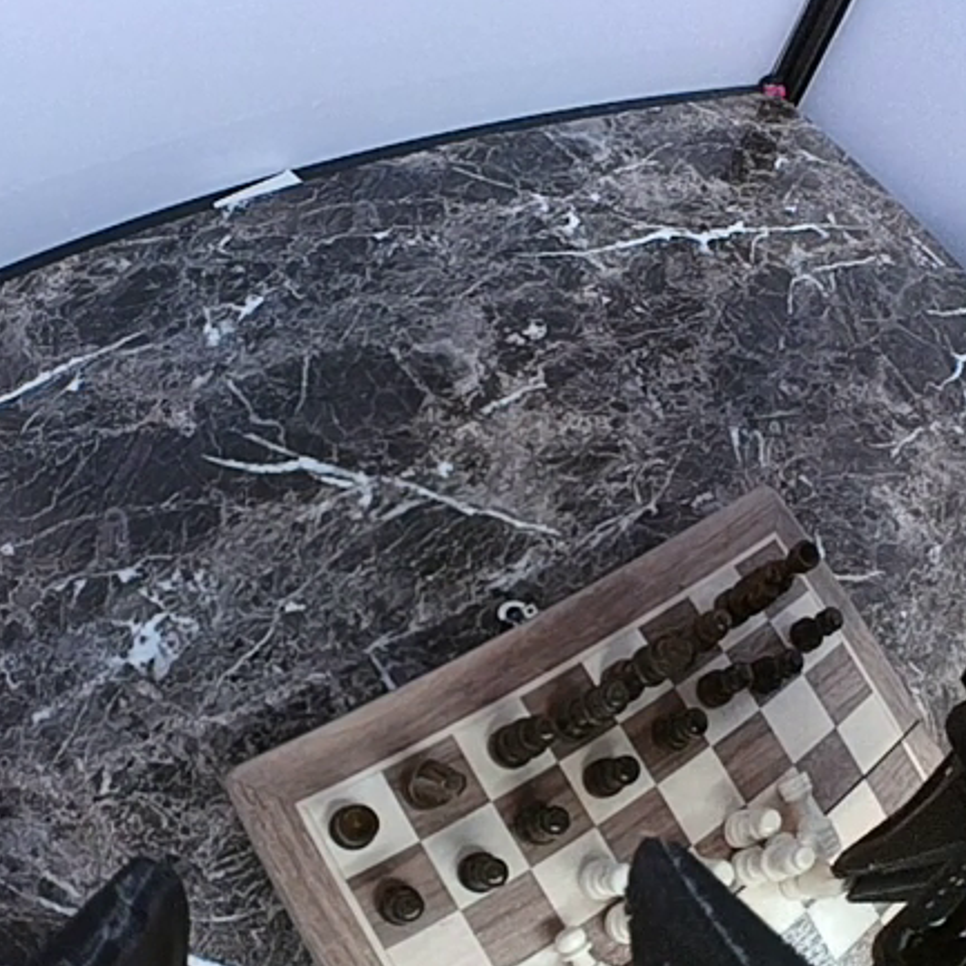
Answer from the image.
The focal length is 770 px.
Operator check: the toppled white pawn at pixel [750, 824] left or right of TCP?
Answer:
Right
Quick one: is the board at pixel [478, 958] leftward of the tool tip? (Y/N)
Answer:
N
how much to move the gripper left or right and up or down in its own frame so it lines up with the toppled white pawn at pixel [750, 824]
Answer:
Right by 0.140 meters / down by 0.143 meters
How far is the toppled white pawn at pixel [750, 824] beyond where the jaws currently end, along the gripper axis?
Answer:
0.124 meters
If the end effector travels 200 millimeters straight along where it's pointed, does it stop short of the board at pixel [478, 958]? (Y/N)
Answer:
N
